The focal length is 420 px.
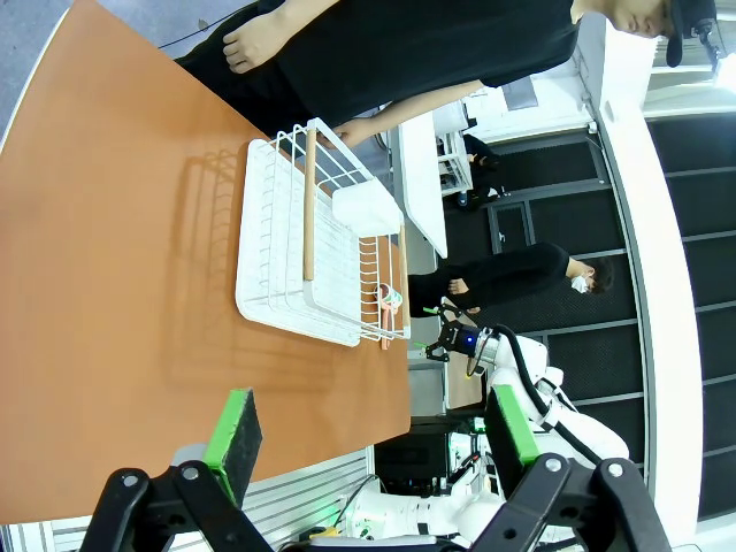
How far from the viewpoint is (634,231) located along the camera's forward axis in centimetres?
277.2

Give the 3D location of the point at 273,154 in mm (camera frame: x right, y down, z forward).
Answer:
(-174, -235, 731)

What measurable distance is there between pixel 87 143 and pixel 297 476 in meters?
0.703

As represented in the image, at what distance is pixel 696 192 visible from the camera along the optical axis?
260.3 cm

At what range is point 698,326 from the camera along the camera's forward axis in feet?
7.983

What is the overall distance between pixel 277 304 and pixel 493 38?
2.013 feet

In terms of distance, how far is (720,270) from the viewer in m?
2.418

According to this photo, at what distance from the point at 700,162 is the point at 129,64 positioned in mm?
3880

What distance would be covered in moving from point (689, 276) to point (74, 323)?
3.519 metres

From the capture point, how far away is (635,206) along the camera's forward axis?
109.72 inches

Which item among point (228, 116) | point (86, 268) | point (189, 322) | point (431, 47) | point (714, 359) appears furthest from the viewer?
point (714, 359)

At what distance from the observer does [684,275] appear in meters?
2.541

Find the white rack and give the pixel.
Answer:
(312, 259)

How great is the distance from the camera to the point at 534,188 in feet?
10.736

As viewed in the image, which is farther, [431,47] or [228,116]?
[431,47]

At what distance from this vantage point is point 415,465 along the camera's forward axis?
1806mm

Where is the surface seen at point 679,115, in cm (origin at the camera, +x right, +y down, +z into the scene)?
(274.7, -147.0, 273.3)

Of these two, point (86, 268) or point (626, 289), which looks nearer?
point (86, 268)
